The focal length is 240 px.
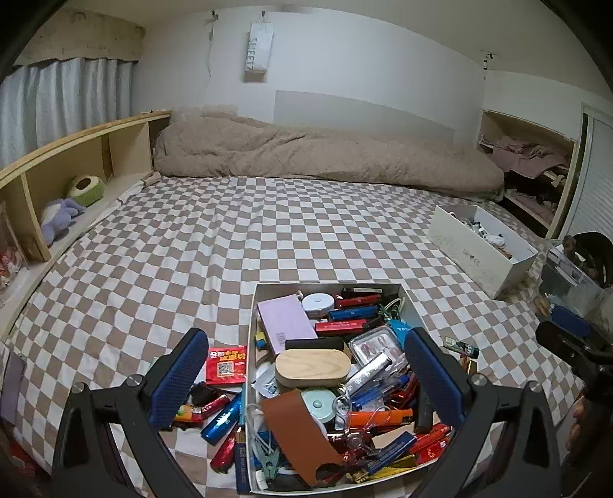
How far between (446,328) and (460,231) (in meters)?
0.309

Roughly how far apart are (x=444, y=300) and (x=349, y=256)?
251 mm

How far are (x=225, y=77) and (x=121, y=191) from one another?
0.815 meters

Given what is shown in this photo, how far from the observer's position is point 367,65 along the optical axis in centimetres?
93.4

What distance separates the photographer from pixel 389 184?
41.12 inches

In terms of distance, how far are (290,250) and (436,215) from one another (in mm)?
453

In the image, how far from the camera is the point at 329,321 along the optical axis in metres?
0.351

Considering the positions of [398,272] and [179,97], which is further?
[179,97]

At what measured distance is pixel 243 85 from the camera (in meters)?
0.967

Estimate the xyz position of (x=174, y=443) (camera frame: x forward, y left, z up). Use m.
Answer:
(0.190, 0.157, -0.220)

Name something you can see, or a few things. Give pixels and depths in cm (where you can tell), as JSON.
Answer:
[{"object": "rolled beige duvet", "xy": [317, 152], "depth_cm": 99.4}, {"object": "blue lighter", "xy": [224, 418], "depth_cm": 23.6}, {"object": "wooden shelf", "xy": [76, 161]}, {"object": "red packet", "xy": [225, 365], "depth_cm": 29.7}, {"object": "white container box", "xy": [330, 286], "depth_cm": 40.6}]

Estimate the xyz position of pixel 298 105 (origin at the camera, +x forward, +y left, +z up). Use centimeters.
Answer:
(106.9, 3.0, 85.1)

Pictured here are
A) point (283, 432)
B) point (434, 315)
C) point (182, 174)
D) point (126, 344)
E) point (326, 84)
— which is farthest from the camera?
point (326, 84)

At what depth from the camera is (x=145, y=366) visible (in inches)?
10.53

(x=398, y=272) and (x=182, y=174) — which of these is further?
(x=182, y=174)

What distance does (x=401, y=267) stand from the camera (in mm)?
542

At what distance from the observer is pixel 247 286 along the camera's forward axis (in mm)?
454

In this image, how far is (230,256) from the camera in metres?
0.524
